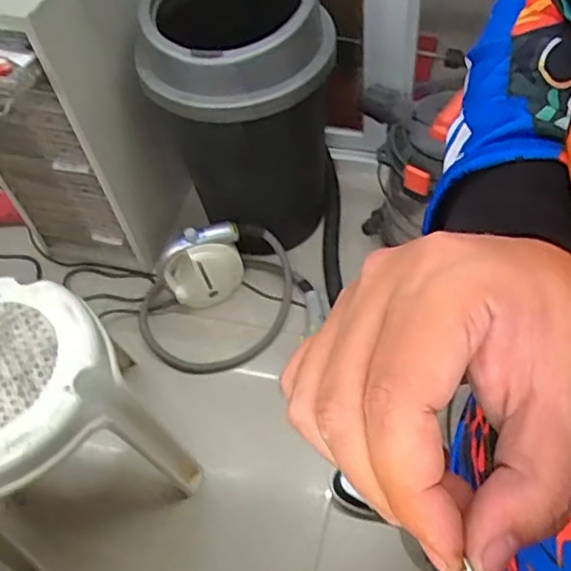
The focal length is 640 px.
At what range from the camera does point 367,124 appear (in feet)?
4.934

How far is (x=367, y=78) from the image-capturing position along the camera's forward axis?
4.389 feet

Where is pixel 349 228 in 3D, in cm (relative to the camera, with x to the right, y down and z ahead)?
(15.1, -13.4, 148.0)

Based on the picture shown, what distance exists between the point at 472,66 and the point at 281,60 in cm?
79.8

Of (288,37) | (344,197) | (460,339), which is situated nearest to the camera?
(460,339)

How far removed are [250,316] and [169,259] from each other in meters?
0.231

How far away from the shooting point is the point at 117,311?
144.4 centimetres

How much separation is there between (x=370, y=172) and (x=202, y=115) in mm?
591

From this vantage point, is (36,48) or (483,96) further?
(36,48)

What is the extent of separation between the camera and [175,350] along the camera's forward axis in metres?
1.464

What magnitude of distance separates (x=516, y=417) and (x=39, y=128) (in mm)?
1191

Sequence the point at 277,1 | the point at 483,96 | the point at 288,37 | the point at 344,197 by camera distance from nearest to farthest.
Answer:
1. the point at 483,96
2. the point at 288,37
3. the point at 277,1
4. the point at 344,197

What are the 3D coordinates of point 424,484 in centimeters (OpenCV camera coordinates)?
(3.5, 4.9, 16.0)

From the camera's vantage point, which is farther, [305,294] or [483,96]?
[305,294]

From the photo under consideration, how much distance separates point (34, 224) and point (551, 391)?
147.4 cm

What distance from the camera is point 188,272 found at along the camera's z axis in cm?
136.6

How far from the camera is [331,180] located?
64.37 inches

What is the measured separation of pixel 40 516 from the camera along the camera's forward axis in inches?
47.97

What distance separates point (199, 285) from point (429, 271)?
48.60 inches

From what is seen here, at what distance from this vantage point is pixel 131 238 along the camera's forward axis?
142.4cm

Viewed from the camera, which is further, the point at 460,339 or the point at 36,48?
the point at 36,48

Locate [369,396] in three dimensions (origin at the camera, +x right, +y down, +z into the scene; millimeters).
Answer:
(23, 29, 170)

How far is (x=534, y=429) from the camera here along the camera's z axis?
0.577 feet
